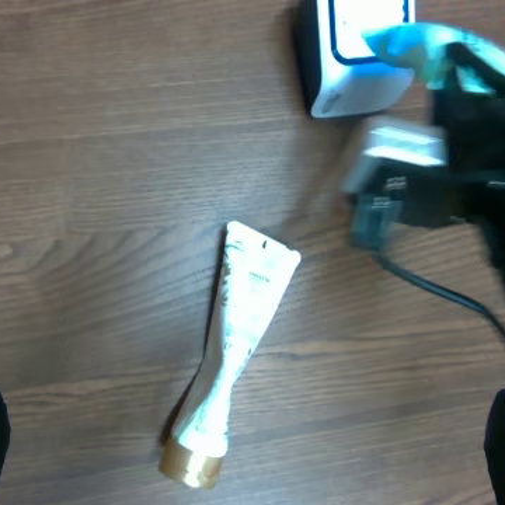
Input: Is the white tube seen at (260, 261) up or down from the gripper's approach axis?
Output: down
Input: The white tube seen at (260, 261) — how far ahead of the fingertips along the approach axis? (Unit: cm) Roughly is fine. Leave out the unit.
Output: 28
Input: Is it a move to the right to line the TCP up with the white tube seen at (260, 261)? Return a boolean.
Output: true
